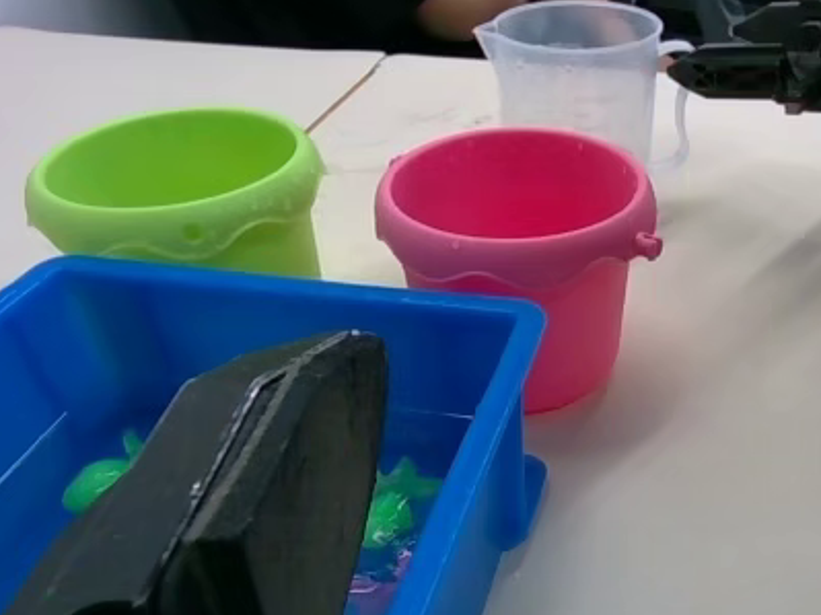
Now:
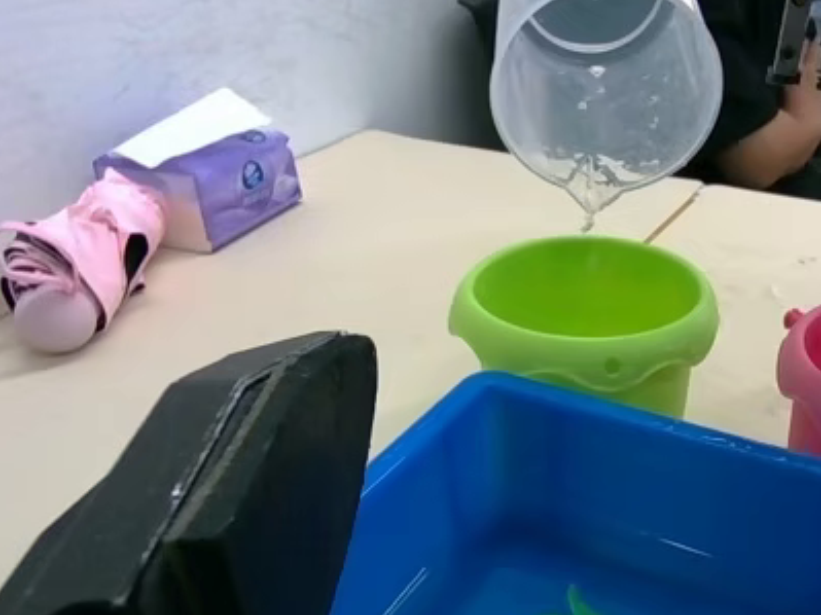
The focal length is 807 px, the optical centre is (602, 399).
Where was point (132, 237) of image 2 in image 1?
out of view
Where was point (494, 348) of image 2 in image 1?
[67, 231]
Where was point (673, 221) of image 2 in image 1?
[350, 95]
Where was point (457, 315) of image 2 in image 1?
[29, 204]
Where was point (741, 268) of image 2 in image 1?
[416, 135]
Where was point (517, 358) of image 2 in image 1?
[91, 238]
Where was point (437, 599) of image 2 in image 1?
[55, 492]
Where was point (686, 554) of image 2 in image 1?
hidden
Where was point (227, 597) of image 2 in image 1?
on the gripper
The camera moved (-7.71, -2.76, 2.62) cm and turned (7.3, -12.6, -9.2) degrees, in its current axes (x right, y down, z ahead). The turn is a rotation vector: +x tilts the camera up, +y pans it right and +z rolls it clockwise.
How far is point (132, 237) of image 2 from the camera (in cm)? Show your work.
In image 1: out of view, so can't triangulate
Depth ≈ 51.9 cm
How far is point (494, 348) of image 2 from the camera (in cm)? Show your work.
In image 1: (67, 231)
Lens distortion: small
With the camera's turn undone = (67, 231) rotated by (-7.3, 12.6, 9.2) degrees = (322, 288)
Disparity in x = 322 - 494 = -172 px
Pixels from centre = 322 - 602 = -280 px
Depth = (focal length · move right - pixels from centre · move ahead) / disparity = (807 · (-7.71) - (-280) · 2.62) / (-172) = (-6221.97 - (-733.6)) / (-172) = -5488.37 / (-172) = 31.9 cm
